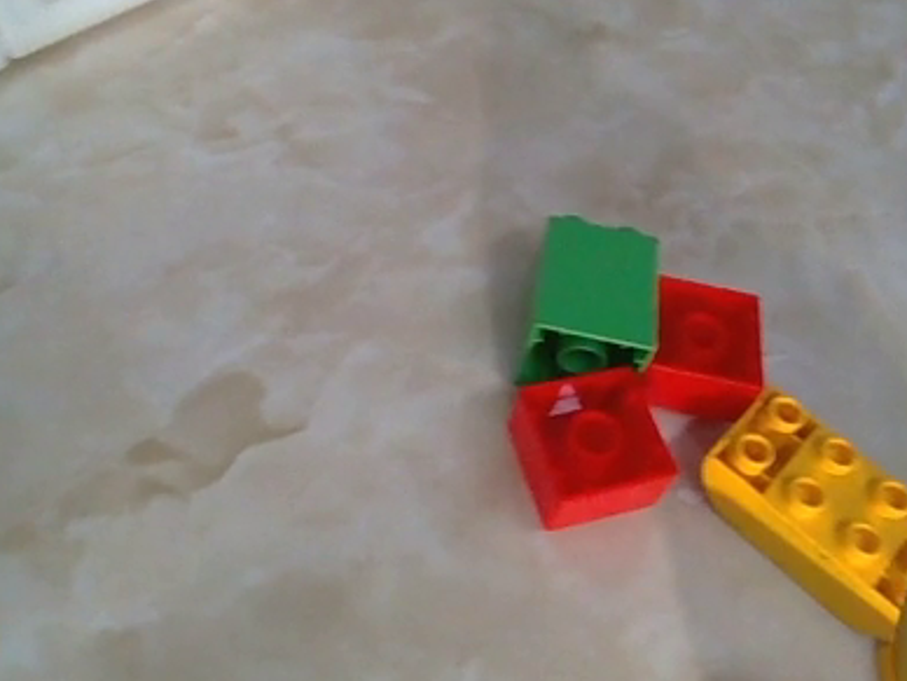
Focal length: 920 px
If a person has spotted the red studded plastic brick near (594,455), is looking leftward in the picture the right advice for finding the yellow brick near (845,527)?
no

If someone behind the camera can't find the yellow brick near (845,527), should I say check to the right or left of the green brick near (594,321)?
right

